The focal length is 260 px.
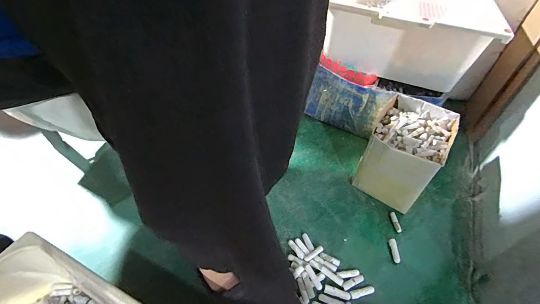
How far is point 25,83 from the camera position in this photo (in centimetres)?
29.9

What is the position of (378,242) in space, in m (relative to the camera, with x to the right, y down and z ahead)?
(0.171, 0.143, 0.415)

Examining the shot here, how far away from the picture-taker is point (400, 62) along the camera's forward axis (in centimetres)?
47.6

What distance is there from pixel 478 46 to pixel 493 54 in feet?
0.781

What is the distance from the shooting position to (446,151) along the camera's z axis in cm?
38.9

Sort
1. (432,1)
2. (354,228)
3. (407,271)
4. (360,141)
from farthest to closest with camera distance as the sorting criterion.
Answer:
(432,1) > (360,141) > (354,228) > (407,271)

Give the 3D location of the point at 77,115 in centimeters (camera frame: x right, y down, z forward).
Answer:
(-29.9, -5.7, 41.1)

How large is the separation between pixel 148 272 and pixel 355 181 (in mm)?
360

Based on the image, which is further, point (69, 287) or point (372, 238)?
point (372, 238)

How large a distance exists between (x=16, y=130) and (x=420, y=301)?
81.6cm

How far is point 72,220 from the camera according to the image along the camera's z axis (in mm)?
585

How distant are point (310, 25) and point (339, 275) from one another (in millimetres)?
349

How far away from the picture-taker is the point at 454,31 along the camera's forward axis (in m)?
0.386

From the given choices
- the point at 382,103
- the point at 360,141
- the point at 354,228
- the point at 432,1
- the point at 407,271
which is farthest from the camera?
the point at 432,1

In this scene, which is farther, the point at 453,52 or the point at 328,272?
the point at 453,52

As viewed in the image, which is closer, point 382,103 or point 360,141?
point 382,103

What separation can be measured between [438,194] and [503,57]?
31.5 centimetres

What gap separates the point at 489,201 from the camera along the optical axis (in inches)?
16.34

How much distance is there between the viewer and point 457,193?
0.473 meters

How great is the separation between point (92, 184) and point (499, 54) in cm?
83.9

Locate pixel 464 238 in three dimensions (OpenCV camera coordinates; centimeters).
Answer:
(30.8, 13.6, 41.8)

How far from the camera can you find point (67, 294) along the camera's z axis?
320 mm

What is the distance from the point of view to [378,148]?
0.397 metres
